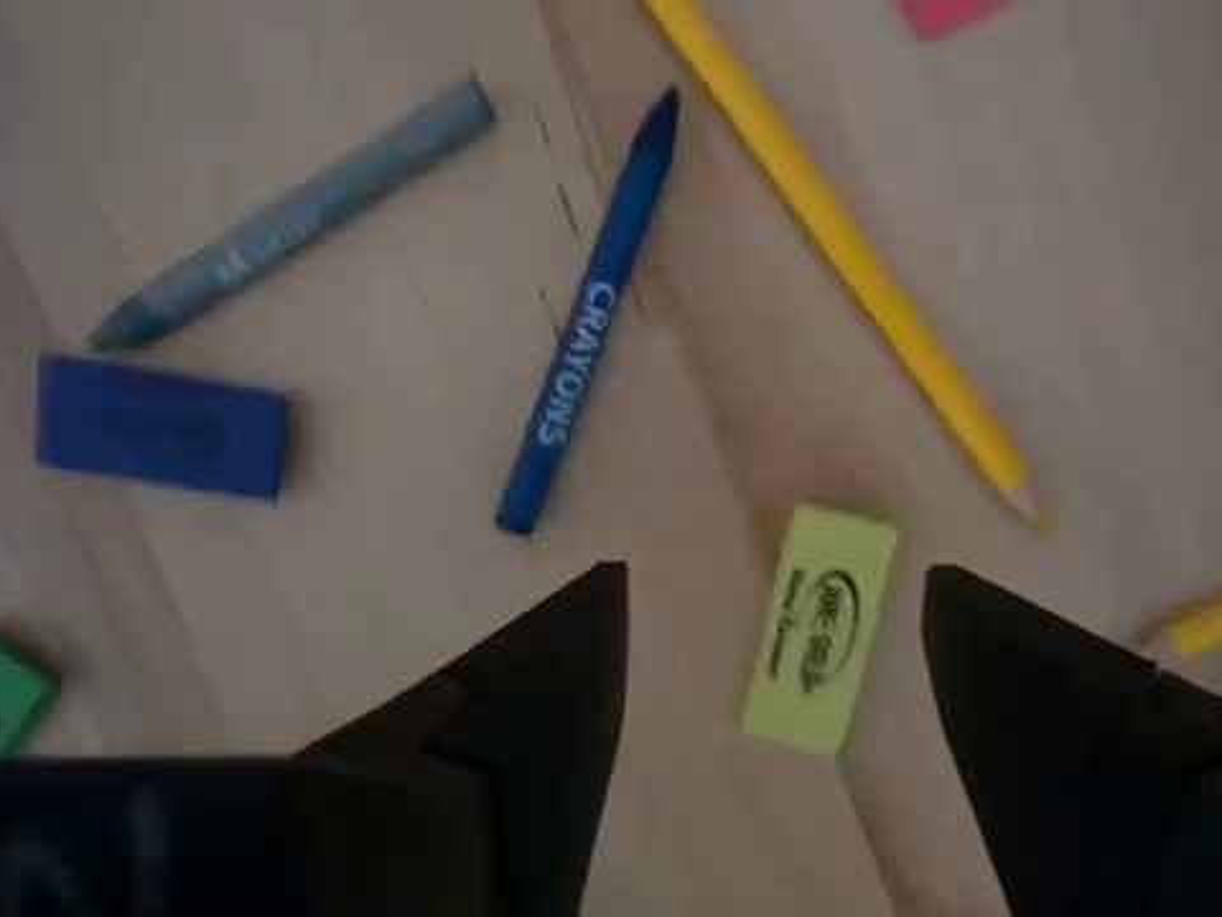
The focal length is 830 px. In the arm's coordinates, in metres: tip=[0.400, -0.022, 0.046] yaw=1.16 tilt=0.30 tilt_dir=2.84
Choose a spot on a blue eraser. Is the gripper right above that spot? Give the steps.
Blue eraser: pixel (148, 424)
Where the gripper would land: (779, 552)
Offset right in the picture ≈ -0.119 m
Offset up in the picture ≈ 0.025 m
Picture right, in the arm's axes = (cos(yaw), sin(yaw)) = (cos(1.16), sin(1.16)) = (0.399, 0.917)
Picture up, in the arm's axes = (-sin(yaw), cos(yaw)) = (-0.917, 0.399)
Move = offset right × picture right + offset up × picture up = -0.119 × (0.399, 0.917) + 0.025 × (-0.917, 0.399) = (-0.070, -0.099) m
Target = tip + move = (0.400, -0.022) + (-0.070, -0.099) = (0.330, -0.121) m
Distance to move = √((-0.070)² + (-0.099)²) = 0.121 m
Lined up (within 0.02 m)? 0.121 ≥ 0.02, so no
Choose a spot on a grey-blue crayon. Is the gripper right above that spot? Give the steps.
Grey-blue crayon: pixel (454, 115)
Where the gripper would land: (779, 552)
Offset right in the picture ≈ -0.060 m
Offset up in the picture ≈ 0.081 m
Picture right, in the arm's axes = (cos(yaw), sin(yaw)) = (cos(1.16), sin(1.16)) = (0.399, 0.917)
Picture up, in the arm's axes = (-sin(yaw), cos(yaw)) = (-0.917, 0.399)
Move = offset right × picture right + offset up × picture up = -0.060 × (0.399, 0.917) + 0.081 × (-0.917, 0.399) = (-0.098, -0.023) m
Target = tip + move = (0.400, -0.022) + (-0.098, -0.023) = (0.302, -0.045) m
Distance to move = √((-0.098)² + (-0.023)²) = 0.101 m
Lined up (within 0.02 m)? 0.101 ≥ 0.02, so no
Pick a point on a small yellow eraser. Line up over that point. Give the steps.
Small yellow eraser: pixel (841, 546)
Where the gripper would land: (779, 552)
Offset right in the picture ≈ 0.011 m
Offset up in the picture ≈ 0.002 m
Picture right, in the arm's axes = (cos(yaw), sin(yaw)) = (cos(1.16), sin(1.16)) = (0.399, 0.917)
Picture up, in the arm's axes = (-sin(yaw), cos(yaw)) = (-0.917, 0.399)
Move = offset right × picture right + offset up × picture up = 0.011 × (0.399, 0.917) + 0.002 × (-0.917, 0.399) = (0.003, 0.011) m
Target = tip + move = (0.400, -0.022) + (0.003, 0.011) = (0.403, -0.011) m
Distance to move = √(0.003² + 0.011²) = 0.011 m
Lined up before moving (within 0.02 m)? 0.011 < 0.02, so yes
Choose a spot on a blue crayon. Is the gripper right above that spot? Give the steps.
Blue crayon: pixel (574, 365)
Where the gripper would land: (779, 552)
Offset right in the picture ≈ -0.038 m
Offset up in the picture ≈ 0.036 m
Picture right, in the arm's axes = (cos(yaw), sin(yaw)) = (cos(1.16), sin(1.16)) = (0.399, 0.917)
Picture up, in the arm's axes = (-sin(yaw), cos(yaw)) = (-0.917, 0.399)
Move = offset right × picture right + offset up × picture up = -0.038 × (0.399, 0.917) + 0.036 × (-0.917, 0.399) = (-0.048, -0.020) m
Target = tip + move = (0.400, -0.022) + (-0.048, -0.020) = (0.352, -0.042) m
Distance to move = √((-0.048)² + (-0.020)²) = 0.052 m
Lined up (within 0.02 m)? 0.052 ≥ 0.02, so no
